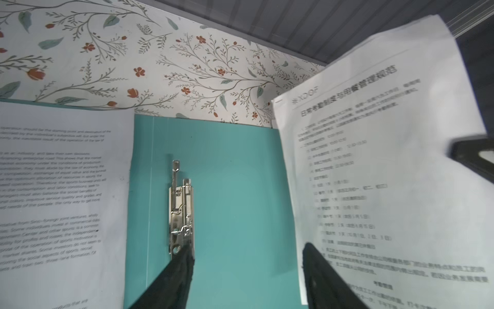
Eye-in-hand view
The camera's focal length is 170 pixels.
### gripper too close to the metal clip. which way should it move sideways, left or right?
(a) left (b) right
(b) right

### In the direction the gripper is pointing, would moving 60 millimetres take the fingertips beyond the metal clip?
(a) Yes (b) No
(b) No

